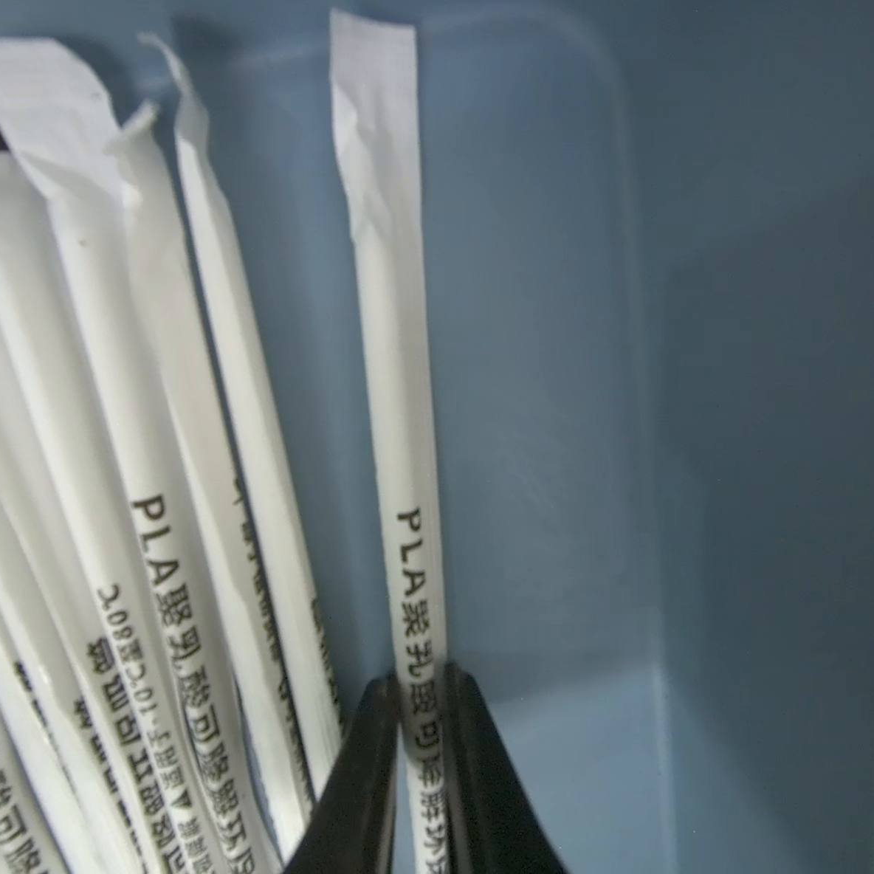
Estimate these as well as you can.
Question: Please say if the storage box at [710, 449] is on the left or right of the tool.
Answer: Right

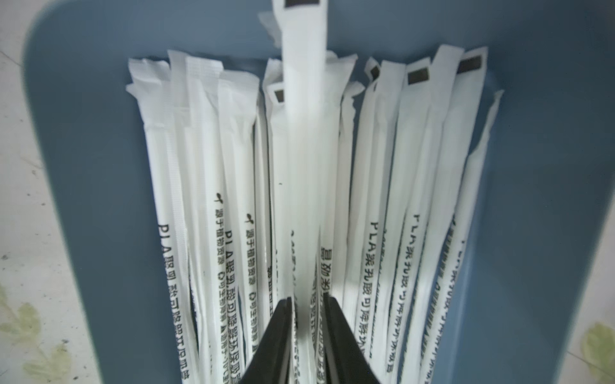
Question: Please say if the straws at [233, 173] is on the left or right of the tool.
Answer: Left

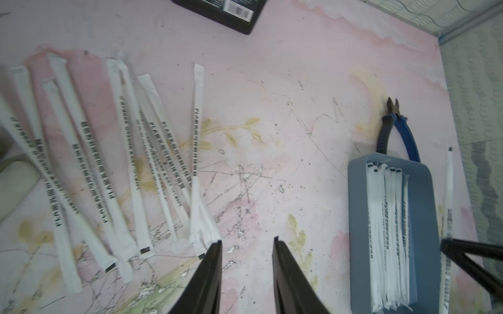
Question: Please say if the loose straws at [130, 163] is on the left or right of the tool.
Answer: Left

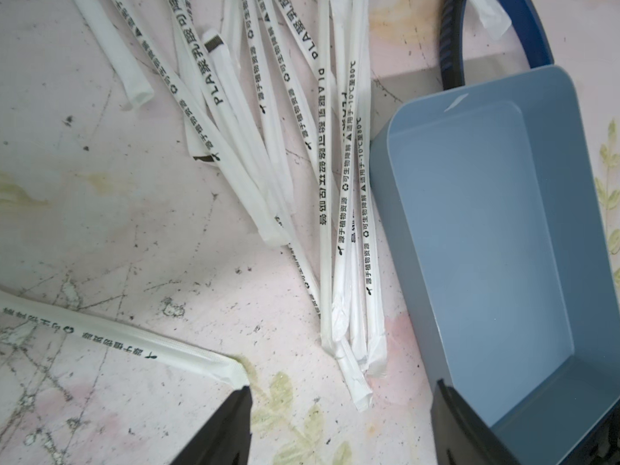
Question: Please say if the shallow blue-grey plastic storage box at [495, 240] is on the left or right of the tool.
Answer: Right

